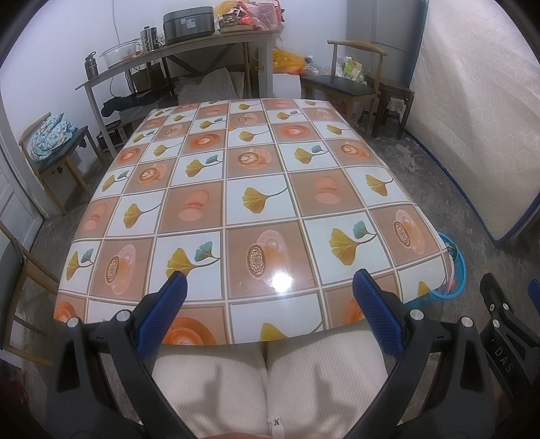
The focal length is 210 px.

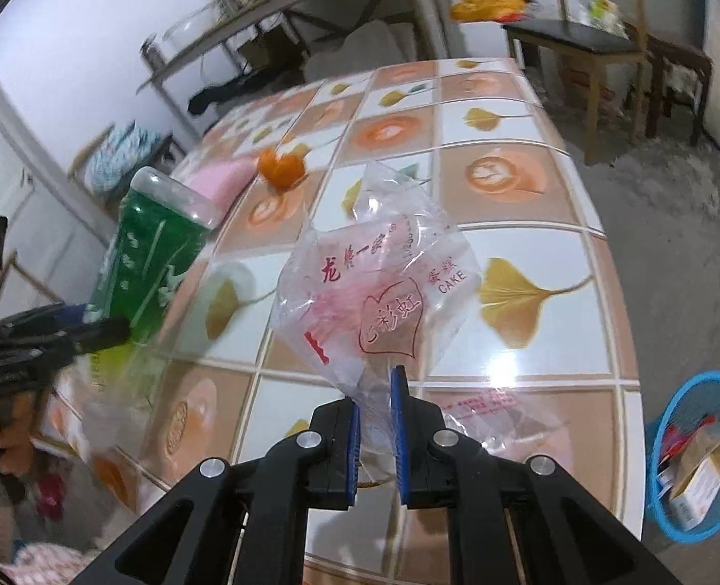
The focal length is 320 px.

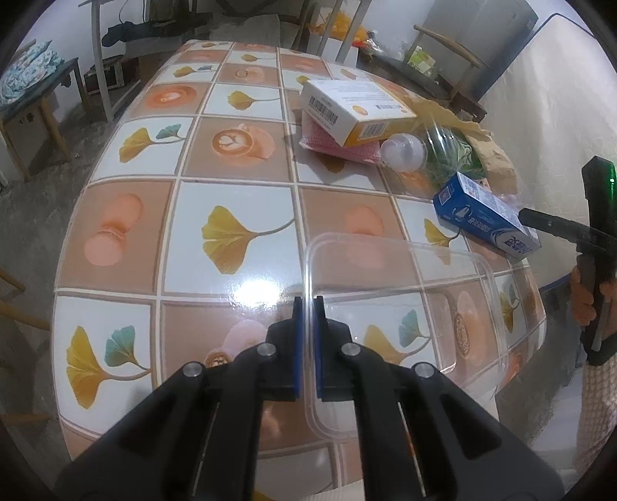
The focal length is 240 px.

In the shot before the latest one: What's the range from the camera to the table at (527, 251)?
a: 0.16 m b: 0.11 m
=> a
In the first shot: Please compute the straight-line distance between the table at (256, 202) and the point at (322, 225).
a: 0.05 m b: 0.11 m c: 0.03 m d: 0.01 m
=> b
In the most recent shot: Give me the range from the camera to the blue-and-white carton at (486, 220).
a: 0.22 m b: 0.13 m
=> a
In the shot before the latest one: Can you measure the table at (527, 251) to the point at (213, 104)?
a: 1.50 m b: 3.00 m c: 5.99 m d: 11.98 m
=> a
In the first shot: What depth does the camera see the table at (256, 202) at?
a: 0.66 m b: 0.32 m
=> b
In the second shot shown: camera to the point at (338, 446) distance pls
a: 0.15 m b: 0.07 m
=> b
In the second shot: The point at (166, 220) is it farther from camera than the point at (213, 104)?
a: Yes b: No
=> b
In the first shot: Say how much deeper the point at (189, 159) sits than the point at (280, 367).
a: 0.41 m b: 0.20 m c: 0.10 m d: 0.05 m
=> b
